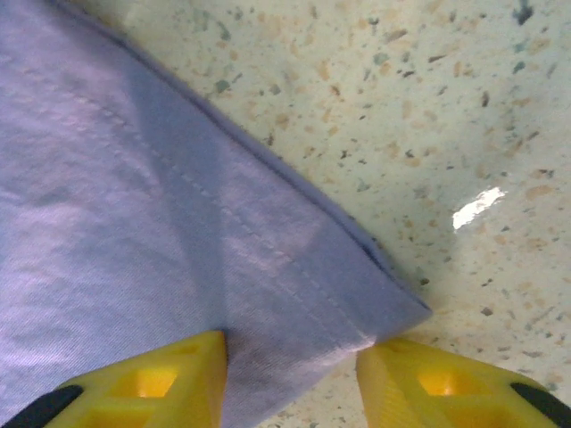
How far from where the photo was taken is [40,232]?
86mm

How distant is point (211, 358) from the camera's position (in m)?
0.077

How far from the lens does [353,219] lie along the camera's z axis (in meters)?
0.078

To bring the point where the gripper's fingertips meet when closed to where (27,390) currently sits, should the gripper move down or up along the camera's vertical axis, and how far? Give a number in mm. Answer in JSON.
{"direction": "down", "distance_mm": 19}

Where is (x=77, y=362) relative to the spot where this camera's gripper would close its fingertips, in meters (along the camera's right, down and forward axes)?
(-0.061, 0.007, 0.006)

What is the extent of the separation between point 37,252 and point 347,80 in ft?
0.283

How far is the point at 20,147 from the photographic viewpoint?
79 millimetres

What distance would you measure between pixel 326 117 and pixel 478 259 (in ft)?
0.151

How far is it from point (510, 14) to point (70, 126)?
90mm

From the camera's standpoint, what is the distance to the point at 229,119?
7.4 cm

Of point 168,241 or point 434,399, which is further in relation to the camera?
point 168,241

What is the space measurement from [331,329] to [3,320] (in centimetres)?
9.1

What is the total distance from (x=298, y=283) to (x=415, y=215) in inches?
1.20

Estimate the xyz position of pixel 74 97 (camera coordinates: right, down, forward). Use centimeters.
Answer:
(-4.6, -2.6, 7.5)

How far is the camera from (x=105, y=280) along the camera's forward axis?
0.292 feet

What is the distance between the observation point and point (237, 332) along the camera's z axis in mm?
88

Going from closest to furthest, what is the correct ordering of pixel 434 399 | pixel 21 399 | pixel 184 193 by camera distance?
pixel 434 399 < pixel 184 193 < pixel 21 399

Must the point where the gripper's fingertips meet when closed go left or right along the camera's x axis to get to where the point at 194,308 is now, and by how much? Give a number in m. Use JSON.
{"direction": "left", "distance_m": 0.025}

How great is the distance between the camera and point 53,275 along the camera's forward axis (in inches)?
3.55

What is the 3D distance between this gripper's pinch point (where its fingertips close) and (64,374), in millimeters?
68

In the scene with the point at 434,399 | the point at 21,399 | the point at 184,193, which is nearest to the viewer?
the point at 434,399

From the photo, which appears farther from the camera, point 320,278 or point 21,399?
point 21,399

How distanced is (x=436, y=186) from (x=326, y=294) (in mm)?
34

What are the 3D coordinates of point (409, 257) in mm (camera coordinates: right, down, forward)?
(28, 9, 79)

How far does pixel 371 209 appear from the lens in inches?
3.02

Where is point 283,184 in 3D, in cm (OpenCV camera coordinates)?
(-0.1, -0.7, 7.6)

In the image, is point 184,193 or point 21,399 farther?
point 21,399
